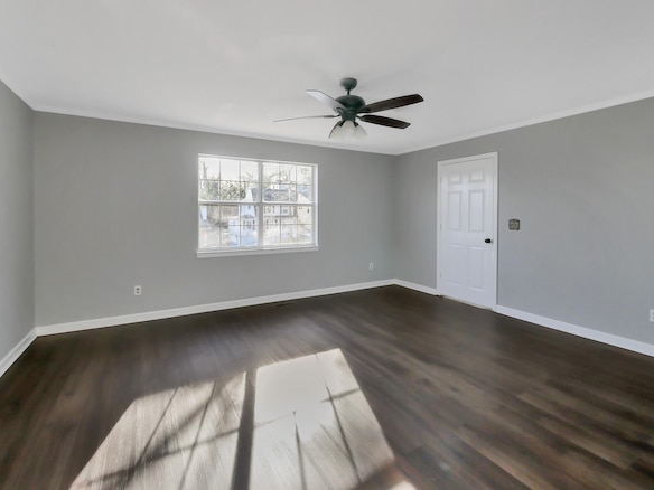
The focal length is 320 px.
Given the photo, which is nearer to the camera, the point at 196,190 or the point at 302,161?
the point at 196,190

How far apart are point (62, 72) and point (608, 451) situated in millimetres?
4547

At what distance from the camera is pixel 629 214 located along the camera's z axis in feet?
10.9

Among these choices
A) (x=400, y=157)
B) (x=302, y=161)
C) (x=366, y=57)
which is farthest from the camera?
(x=400, y=157)

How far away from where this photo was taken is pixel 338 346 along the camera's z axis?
329cm

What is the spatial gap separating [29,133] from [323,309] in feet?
12.6

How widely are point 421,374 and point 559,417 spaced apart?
0.92 m

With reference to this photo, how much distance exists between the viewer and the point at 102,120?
3.57 m

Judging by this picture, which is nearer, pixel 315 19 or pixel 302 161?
pixel 315 19

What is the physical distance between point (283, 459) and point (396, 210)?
15.9ft

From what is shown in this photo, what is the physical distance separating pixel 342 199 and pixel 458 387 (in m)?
3.50

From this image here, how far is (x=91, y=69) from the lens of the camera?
248 cm

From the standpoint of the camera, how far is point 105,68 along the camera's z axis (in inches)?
97.2

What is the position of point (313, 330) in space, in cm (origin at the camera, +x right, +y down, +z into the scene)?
(-17, 98, 371)

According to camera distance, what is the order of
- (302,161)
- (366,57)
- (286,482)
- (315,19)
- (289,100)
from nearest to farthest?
(286,482) < (315,19) < (366,57) < (289,100) < (302,161)

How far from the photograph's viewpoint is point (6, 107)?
268 cm

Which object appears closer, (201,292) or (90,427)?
(90,427)

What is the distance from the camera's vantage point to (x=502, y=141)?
4.35 m

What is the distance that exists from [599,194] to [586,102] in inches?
37.5

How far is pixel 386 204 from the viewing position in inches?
233

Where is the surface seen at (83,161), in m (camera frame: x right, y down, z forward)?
(-2.72, -0.93, 3.50)

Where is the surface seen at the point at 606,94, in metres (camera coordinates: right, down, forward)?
(2.66, -1.44, 3.20)

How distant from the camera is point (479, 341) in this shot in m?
3.48
